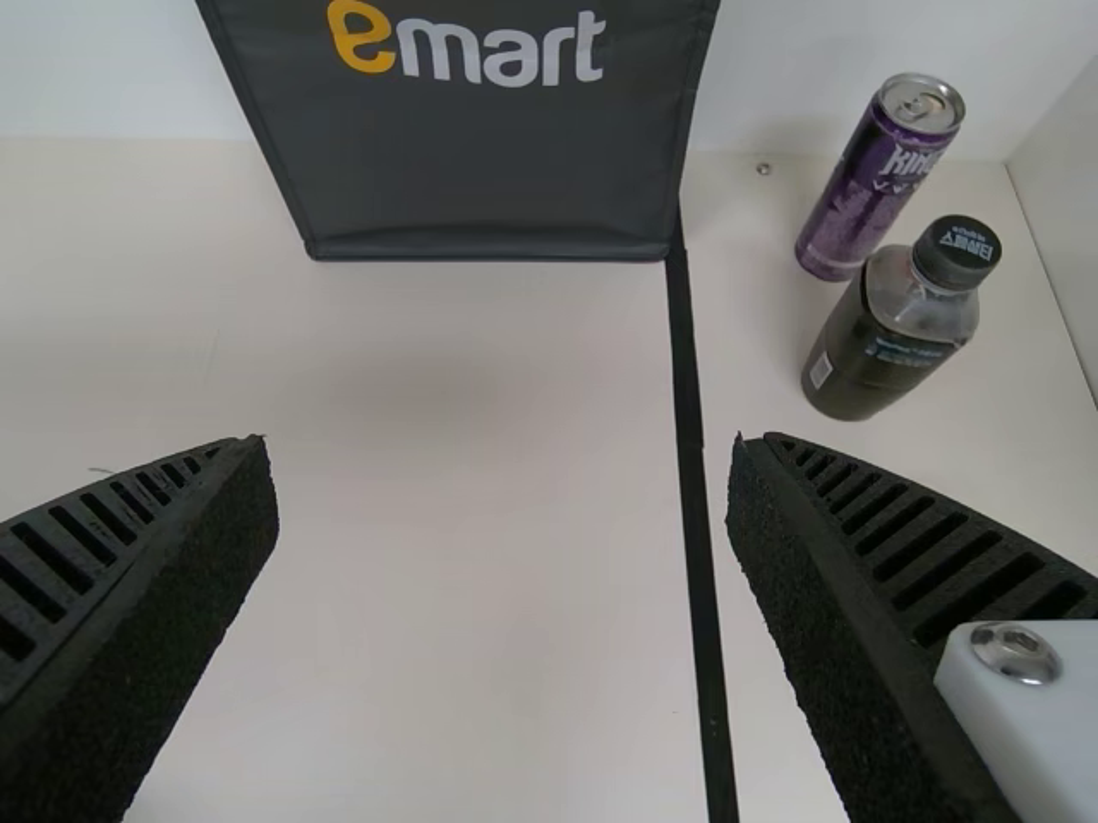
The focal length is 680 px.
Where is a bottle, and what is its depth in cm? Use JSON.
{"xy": [901, 318], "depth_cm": 38.5}
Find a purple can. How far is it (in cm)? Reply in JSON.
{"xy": [913, 119], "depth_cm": 41.8}
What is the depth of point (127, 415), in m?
0.48
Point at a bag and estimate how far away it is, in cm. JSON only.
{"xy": [482, 129], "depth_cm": 41.9}
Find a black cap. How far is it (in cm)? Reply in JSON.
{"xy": [958, 249], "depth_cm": 35.4}
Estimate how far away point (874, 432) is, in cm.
48.8
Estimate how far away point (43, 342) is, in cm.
50.7
